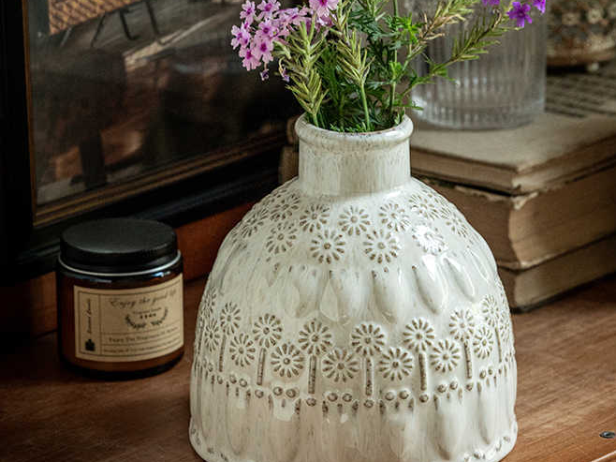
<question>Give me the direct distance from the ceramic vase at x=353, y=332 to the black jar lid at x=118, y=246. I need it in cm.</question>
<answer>18.1 cm.</answer>
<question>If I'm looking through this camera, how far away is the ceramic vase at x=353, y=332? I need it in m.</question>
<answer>0.992 m.</answer>
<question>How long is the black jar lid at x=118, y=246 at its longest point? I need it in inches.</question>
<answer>2.4 in.</answer>
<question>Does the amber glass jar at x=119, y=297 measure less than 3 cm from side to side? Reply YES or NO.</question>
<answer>NO.</answer>
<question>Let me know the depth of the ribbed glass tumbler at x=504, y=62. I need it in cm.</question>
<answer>129.5 cm.</answer>
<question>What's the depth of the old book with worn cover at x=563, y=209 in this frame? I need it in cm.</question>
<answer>123.7 cm.</answer>
